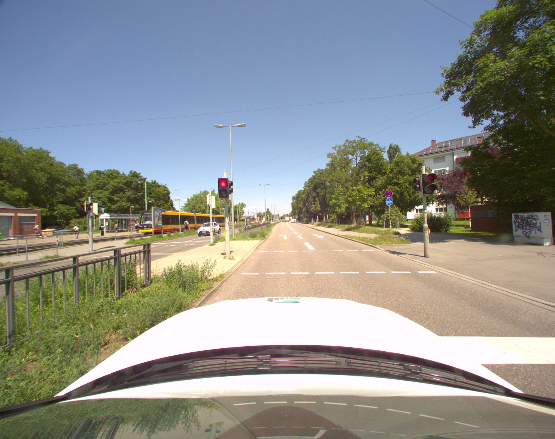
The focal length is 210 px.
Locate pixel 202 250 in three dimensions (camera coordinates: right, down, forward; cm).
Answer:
(-380, 156, 1003)

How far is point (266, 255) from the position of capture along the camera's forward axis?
28.3 feet

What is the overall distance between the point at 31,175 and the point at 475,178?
75916 mm

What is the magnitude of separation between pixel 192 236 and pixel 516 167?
2629 cm

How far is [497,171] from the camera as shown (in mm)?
10775

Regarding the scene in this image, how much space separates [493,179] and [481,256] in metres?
7.28

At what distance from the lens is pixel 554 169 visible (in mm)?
9077

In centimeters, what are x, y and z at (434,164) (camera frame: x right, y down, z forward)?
(3281, -1131, 4437)

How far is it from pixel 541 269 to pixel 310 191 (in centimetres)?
5535

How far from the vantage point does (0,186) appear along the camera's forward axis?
40314 millimetres

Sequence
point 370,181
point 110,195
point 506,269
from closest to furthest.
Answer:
point 506,269 → point 370,181 → point 110,195

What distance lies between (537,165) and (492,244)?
15.7 feet

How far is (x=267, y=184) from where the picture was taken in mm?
41949

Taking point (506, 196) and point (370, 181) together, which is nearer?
point (506, 196)

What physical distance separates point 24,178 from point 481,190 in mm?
75837

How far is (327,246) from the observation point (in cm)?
1139

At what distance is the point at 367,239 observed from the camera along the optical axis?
13032 millimetres

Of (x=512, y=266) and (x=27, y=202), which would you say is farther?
(x=27, y=202)

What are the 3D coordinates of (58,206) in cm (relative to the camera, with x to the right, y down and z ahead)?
(-6388, -335, 5962)

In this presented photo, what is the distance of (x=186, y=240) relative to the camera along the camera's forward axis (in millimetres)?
18646

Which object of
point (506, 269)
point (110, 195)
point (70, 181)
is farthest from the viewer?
point (70, 181)

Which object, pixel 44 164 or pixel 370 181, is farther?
pixel 44 164

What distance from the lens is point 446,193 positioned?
29319 mm
